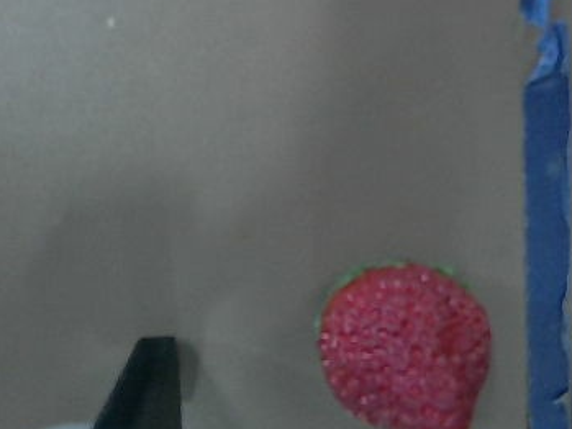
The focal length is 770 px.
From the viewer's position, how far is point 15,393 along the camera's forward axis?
0.148 m

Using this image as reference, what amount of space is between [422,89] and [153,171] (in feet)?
0.163

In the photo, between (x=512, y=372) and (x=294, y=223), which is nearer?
(x=294, y=223)

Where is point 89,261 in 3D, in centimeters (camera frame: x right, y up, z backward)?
(-3.5, -0.8, -13.9)

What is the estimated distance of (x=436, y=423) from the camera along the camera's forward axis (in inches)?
5.67

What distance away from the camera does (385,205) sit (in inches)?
5.67

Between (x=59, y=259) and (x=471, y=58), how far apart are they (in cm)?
8.2

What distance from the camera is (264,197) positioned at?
0.140 m

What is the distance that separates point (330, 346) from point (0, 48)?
0.077 meters

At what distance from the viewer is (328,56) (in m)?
0.131

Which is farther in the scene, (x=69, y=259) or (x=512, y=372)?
(x=512, y=372)

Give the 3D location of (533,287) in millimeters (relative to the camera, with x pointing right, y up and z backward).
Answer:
(51, -15, -157)

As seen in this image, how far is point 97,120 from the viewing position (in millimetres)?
130

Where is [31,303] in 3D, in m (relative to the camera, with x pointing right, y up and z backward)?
(-0.046, -0.016, -0.141)

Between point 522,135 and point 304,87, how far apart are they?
43mm

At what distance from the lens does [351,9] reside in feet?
0.421

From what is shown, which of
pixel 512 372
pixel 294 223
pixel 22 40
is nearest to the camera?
pixel 22 40

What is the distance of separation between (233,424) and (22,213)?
6.0 cm

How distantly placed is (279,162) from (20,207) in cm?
4.5

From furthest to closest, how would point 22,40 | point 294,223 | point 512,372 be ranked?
1. point 512,372
2. point 294,223
3. point 22,40

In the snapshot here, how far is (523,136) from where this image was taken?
143mm

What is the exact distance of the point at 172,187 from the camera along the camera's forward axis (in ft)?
0.447

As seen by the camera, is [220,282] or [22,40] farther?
[220,282]
